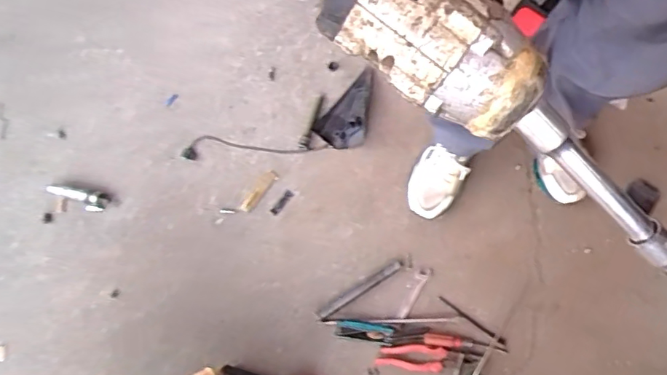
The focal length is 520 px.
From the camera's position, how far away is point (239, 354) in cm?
96.1

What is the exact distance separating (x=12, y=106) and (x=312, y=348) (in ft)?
2.408

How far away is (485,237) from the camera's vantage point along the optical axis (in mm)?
968

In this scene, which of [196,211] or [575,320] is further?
[196,211]

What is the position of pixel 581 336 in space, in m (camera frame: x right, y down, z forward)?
(0.442, 0.265, 0.897)

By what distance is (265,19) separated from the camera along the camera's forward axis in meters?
1.135

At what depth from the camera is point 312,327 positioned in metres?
0.964

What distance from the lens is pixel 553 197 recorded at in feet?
3.103

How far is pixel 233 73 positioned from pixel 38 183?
1.391 feet

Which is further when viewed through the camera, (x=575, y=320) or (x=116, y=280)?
(x=116, y=280)

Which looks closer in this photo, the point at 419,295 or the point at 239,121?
the point at 419,295

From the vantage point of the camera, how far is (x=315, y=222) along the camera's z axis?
102.4 centimetres

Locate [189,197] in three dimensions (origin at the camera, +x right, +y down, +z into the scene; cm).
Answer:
(-27.9, 1.9, 105.8)

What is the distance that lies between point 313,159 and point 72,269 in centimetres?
48.8

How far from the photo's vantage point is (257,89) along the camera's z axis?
1110 millimetres

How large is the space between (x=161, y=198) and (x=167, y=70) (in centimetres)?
27.4

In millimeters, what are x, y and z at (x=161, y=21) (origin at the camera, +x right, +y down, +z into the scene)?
(-357, -348, 1121)

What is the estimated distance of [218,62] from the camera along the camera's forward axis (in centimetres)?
111.0

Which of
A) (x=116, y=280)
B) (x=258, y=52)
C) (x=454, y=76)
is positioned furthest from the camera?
(x=258, y=52)

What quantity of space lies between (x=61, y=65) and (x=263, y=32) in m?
0.392

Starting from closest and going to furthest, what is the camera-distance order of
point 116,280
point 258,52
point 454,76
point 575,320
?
point 454,76 < point 575,320 < point 116,280 < point 258,52

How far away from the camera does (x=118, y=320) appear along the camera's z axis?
3.295 feet

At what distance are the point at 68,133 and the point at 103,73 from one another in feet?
0.452
